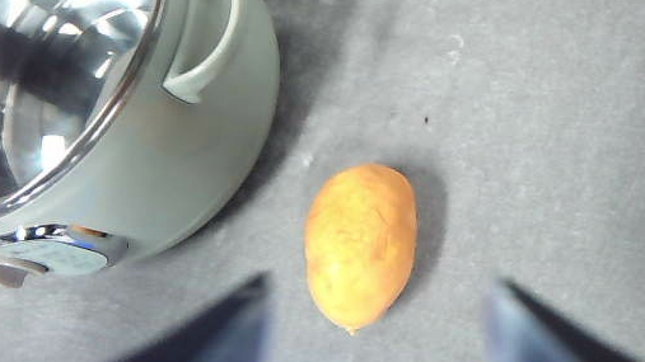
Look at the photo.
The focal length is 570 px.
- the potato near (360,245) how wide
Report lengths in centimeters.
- roughly 6.3 cm
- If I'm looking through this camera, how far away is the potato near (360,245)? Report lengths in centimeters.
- roughly 30.1 cm
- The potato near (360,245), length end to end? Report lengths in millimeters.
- roughly 90 mm
